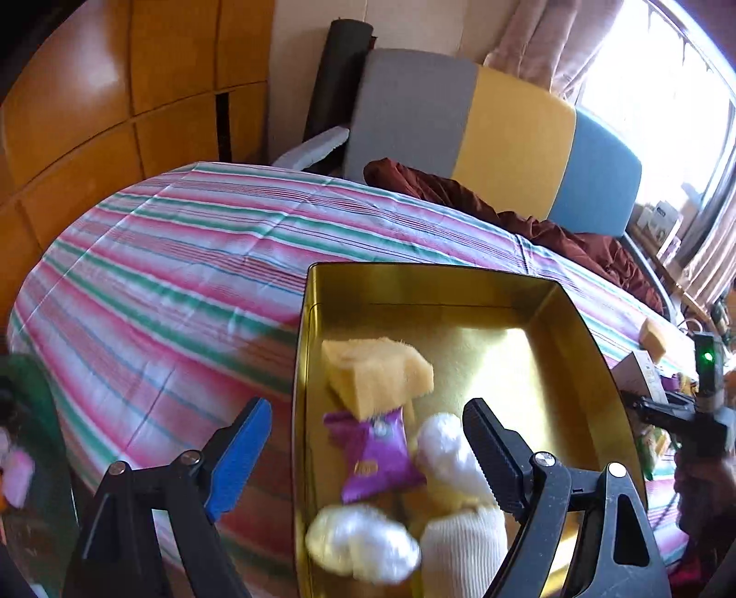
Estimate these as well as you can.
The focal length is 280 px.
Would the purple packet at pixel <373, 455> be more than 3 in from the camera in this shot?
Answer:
Yes
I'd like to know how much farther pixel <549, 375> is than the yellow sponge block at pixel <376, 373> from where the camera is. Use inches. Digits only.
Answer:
2.8
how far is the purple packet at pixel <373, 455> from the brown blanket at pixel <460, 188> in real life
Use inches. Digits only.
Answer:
20.8
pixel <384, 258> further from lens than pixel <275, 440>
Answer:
Yes
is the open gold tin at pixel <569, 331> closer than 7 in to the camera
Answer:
No
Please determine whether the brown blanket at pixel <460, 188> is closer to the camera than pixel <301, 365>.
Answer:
No
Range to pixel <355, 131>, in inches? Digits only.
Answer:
31.5
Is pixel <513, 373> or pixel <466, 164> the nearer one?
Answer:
pixel <513, 373>
